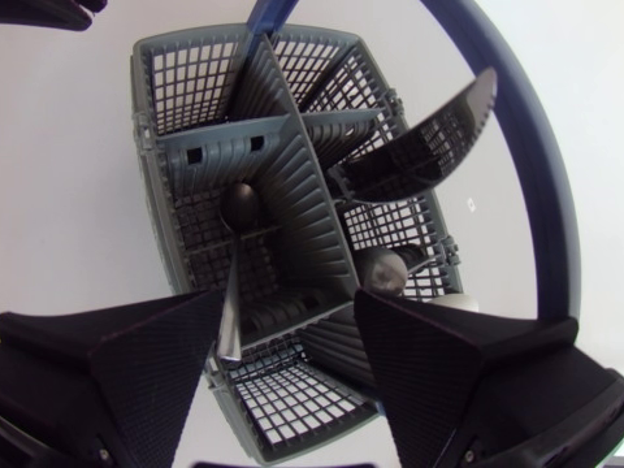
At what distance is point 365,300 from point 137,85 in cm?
13.7

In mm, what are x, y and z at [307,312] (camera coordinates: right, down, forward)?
(-2, 40, 145)

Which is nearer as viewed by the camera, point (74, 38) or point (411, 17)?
point (74, 38)

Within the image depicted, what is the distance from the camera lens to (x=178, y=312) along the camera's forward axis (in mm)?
74

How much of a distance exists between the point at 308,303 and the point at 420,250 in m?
0.082

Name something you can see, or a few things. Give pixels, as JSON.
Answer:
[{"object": "slim silvery metal handle", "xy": [228, 306]}]

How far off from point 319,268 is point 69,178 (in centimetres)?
21.1

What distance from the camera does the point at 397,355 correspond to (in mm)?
81

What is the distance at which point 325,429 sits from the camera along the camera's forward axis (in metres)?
0.125

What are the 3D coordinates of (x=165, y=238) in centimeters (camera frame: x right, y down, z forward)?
(-5.7, 0.2, 10.6)

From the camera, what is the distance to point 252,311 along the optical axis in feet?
0.478

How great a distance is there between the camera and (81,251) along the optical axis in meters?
0.177

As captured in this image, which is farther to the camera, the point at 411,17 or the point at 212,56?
the point at 411,17

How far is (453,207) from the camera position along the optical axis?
0.358 meters

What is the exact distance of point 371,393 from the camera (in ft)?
0.468

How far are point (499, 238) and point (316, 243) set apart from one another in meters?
0.389

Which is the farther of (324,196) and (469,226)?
(469,226)

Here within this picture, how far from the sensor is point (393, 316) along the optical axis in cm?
8.4
